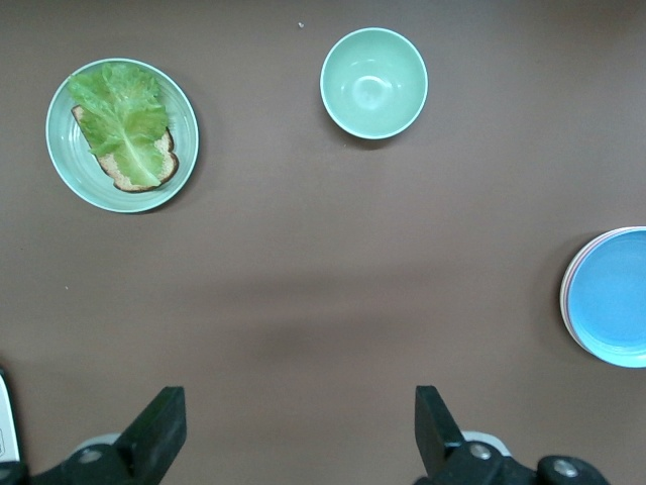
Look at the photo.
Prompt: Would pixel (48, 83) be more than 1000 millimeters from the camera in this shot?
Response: nope

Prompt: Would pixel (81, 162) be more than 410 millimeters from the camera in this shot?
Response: yep

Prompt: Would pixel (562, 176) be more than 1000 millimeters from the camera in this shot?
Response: nope

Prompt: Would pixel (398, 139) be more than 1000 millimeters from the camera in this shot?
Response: nope

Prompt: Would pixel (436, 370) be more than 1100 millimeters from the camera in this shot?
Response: nope

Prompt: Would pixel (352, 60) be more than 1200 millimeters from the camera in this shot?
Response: nope

